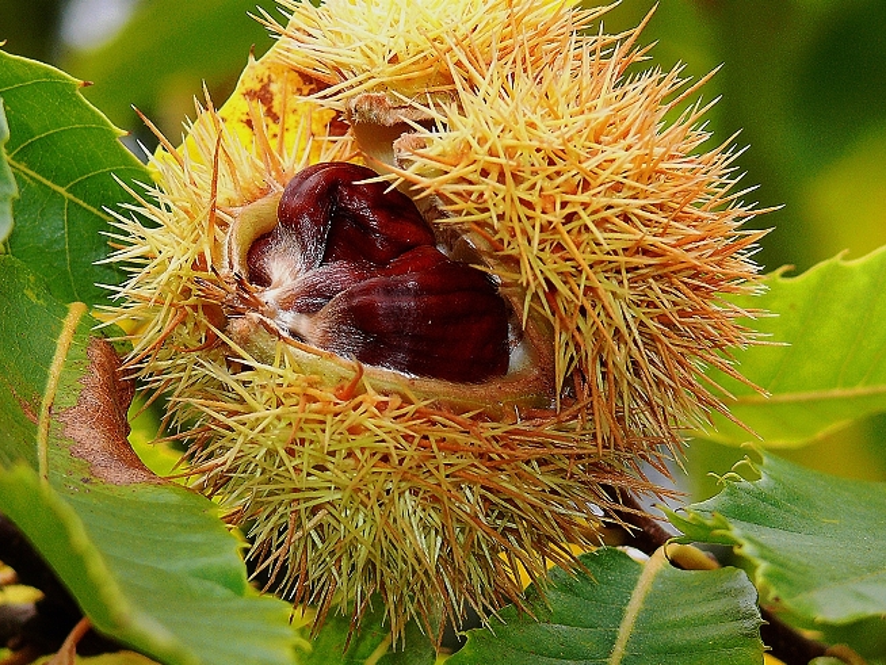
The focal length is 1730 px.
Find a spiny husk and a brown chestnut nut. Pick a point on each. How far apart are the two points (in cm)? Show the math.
Spiny husk: at (343, 421), depth ≈ 19.9 cm
Brown chestnut nut: at (377, 279), depth ≈ 20.9 cm
Gap across the image ≈ 1.7 cm
Depth gap = 20.9 − 19.9 = 1.0 cm
Straight-line distance = √(gap across the image² + depth gap²) = √(1.7² + 1.0²) = 2.0 cm
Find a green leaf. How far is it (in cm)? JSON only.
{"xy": [56, 172], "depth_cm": 24.0}
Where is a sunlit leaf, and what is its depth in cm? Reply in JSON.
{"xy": [848, 347], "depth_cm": 26.9}
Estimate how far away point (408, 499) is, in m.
0.20
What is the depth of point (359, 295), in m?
0.21
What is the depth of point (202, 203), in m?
0.21
